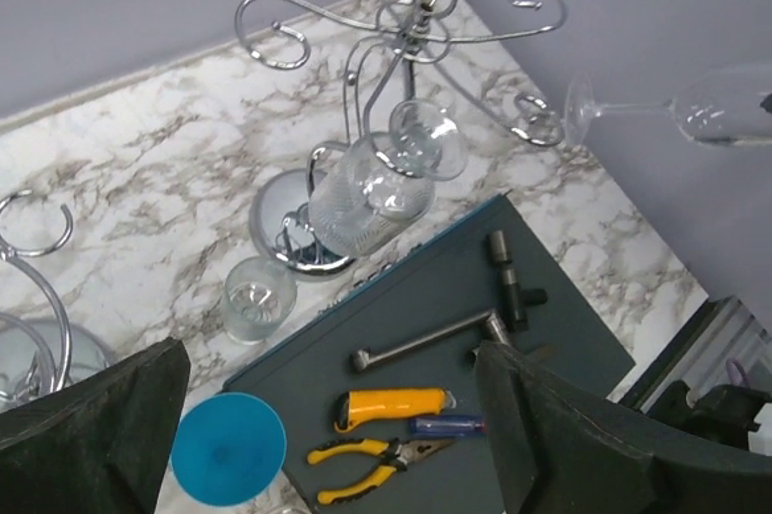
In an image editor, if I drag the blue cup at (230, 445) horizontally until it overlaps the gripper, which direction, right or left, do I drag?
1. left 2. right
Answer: 2
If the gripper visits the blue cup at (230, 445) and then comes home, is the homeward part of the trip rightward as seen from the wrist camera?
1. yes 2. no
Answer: 1
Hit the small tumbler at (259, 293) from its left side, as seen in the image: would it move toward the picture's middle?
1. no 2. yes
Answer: 2
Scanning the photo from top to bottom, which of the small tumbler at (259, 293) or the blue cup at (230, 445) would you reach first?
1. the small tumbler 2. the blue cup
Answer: 1
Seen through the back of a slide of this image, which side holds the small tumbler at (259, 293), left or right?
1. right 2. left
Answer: 1
